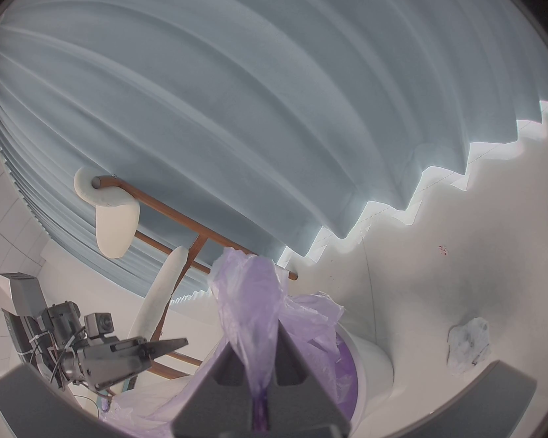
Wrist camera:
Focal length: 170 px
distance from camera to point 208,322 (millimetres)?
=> Approx. 945 mm
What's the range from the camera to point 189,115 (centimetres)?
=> Approx. 35.5 cm
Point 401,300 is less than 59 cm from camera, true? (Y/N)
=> Y
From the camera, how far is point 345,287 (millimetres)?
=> Approx. 481 mm
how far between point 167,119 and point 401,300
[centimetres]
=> Approx. 78.3 cm
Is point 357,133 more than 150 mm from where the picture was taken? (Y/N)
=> Y
